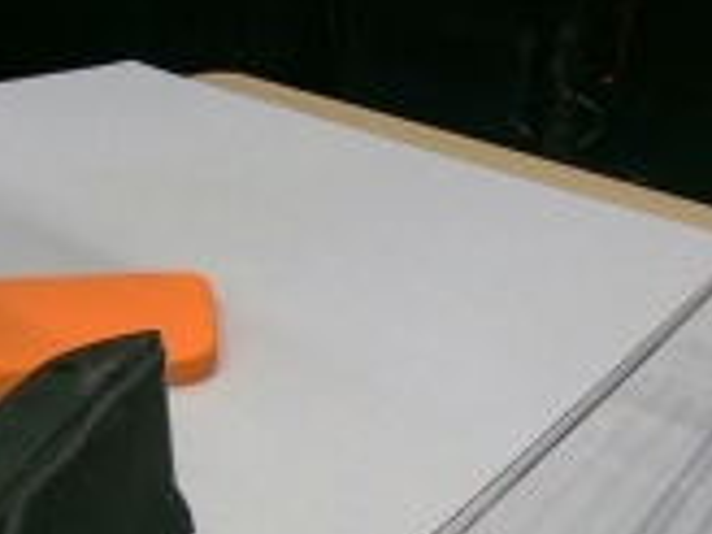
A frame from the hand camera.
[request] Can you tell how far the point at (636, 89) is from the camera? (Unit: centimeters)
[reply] 209.8 centimeters.
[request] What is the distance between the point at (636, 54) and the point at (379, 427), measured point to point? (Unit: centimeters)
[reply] 194.0 centimeters.
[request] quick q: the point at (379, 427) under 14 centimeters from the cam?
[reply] No.
